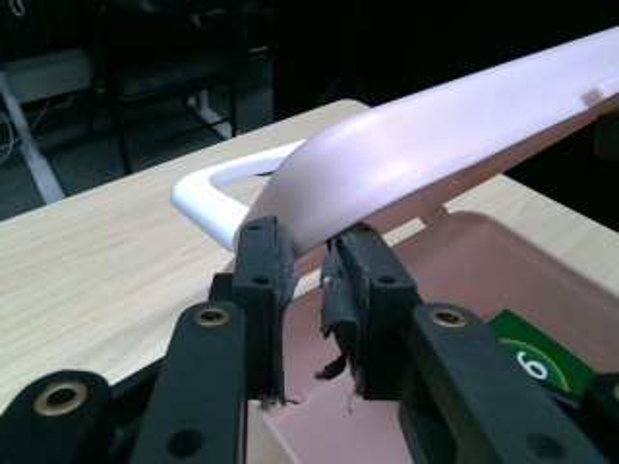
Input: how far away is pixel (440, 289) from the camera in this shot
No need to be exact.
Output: 35 centimetres from the camera.
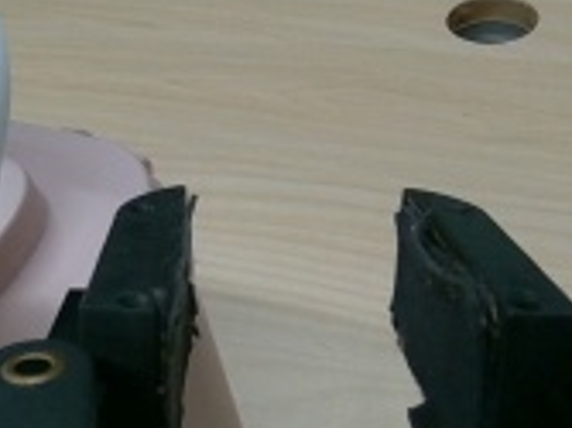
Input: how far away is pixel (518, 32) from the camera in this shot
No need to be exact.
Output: 43 centimetres from the camera.
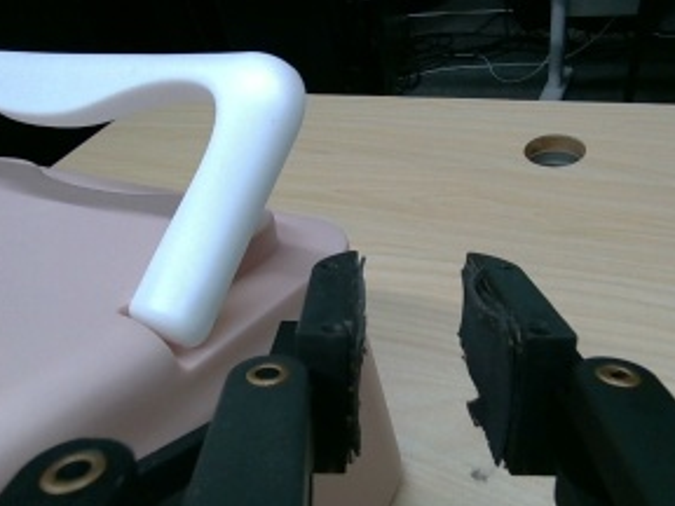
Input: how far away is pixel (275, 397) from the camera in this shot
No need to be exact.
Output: 7 centimetres from the camera.
